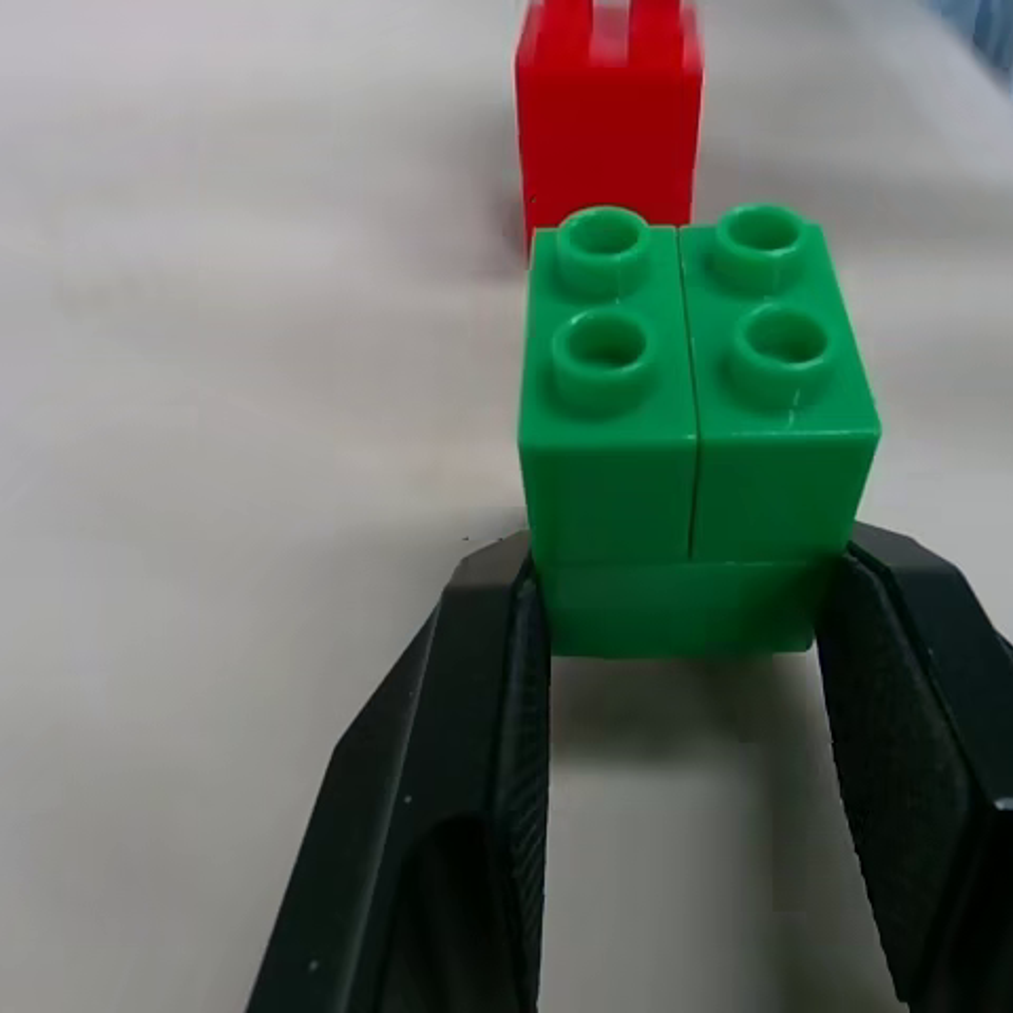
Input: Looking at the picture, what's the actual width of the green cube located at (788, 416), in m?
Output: 0.016 m.
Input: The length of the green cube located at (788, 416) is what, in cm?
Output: 3.9 cm.
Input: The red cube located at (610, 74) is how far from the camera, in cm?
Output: 13.3 cm.
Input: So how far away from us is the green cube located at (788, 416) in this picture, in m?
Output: 0.077 m.
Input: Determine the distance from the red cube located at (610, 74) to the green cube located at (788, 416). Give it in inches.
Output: 3.3 in.
